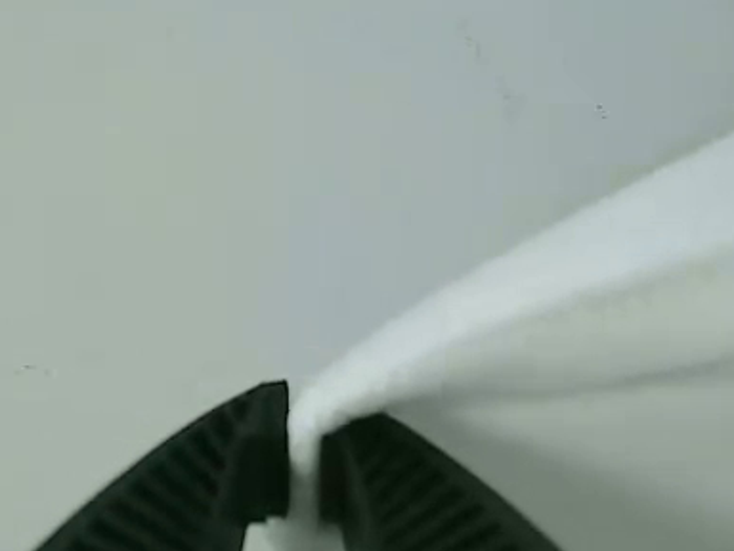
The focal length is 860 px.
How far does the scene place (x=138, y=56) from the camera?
31.0 centimetres

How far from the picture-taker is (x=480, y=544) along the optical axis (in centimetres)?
9.5

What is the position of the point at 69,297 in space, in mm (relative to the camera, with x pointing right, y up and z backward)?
(-117, -9, -336)

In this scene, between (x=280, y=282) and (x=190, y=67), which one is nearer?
(x=190, y=67)

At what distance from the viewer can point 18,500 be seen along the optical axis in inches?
14.24

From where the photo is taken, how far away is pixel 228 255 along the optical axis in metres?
0.337

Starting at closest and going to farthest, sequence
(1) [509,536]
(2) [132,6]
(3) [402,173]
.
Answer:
(1) [509,536] → (2) [132,6] → (3) [402,173]

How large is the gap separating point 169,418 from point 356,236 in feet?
0.355

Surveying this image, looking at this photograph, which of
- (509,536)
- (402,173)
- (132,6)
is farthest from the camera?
(402,173)

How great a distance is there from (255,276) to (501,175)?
4.13 inches

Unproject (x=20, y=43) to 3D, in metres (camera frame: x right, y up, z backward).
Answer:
(-0.124, 0.083, -0.305)

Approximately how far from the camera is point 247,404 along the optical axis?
124 millimetres

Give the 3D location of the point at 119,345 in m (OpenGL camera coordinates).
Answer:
(-0.099, -0.028, -0.344)

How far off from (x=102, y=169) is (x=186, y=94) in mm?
43

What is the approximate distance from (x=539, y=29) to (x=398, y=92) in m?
0.057

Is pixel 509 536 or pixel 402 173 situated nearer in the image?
pixel 509 536

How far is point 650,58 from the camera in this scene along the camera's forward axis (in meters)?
0.330

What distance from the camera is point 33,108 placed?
0.312 meters

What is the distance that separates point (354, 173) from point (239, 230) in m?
0.050

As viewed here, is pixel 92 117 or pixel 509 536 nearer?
pixel 509 536

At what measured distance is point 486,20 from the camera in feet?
1.045

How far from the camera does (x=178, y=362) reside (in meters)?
0.348

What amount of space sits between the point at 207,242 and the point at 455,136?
0.105 meters
